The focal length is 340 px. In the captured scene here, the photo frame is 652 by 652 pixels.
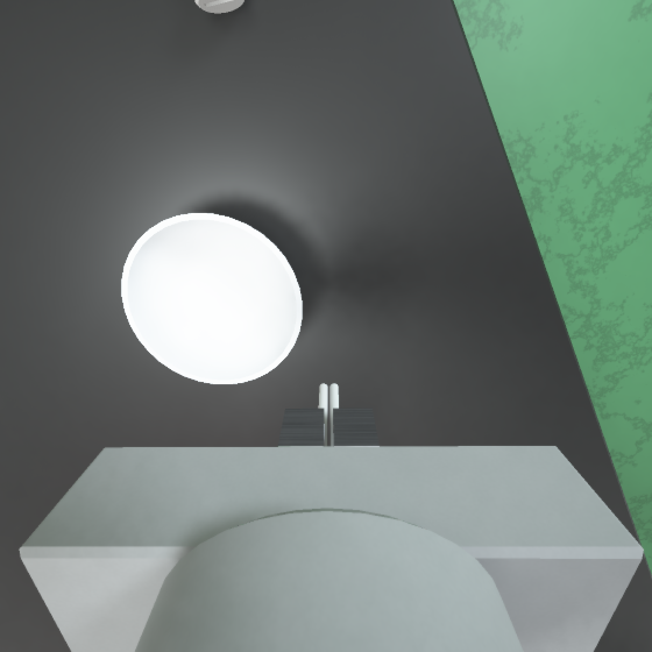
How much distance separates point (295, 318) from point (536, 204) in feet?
2.69

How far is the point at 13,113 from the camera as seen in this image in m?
0.18

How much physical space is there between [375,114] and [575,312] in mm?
941

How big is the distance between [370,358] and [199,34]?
198 millimetres

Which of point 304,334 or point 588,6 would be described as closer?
point 304,334

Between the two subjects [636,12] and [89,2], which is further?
[636,12]

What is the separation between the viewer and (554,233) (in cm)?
81.2

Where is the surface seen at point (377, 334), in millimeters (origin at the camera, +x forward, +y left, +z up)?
(226, -34, -6)

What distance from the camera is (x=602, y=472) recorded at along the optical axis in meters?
0.27

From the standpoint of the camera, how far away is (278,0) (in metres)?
0.16

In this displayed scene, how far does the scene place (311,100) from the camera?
17.6 cm

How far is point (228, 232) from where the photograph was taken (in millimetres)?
189

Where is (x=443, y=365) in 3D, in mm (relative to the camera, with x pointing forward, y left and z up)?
(233, -79, -26)

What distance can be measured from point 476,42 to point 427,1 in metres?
0.70

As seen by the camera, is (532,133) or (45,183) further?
(532,133)

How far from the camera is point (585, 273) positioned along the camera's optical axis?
846 mm

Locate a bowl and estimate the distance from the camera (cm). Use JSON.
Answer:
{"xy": [212, 298], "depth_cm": 21.4}

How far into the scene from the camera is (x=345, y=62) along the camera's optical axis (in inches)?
6.69
